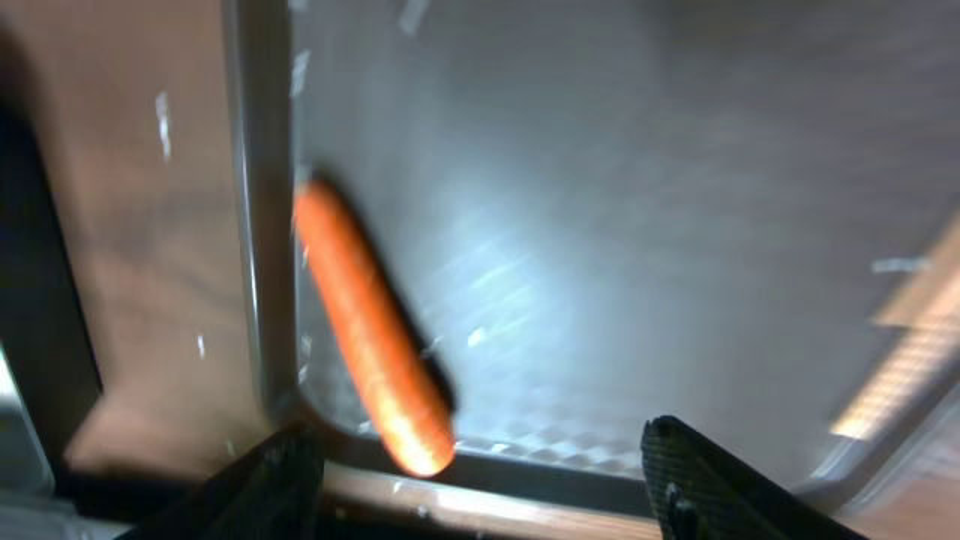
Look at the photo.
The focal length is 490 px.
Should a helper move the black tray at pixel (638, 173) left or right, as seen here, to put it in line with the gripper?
left
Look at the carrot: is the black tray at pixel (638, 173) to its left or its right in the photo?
right
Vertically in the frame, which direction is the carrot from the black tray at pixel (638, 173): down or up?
down
